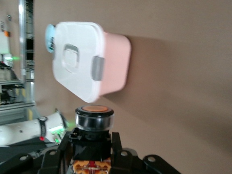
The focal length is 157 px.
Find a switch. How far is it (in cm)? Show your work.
Position in the image: (93, 122)
Opposite edges: (75, 118), (113, 118)
Apparent span = 113 - 75 = 38 px
Actual span ≈ 3.2 cm
Depth = focal length × actual span / apparent span = 157 × 3.2 / 38 = 13.2 cm
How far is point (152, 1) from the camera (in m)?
0.445
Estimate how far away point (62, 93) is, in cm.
100.4
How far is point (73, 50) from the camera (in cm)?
51.7
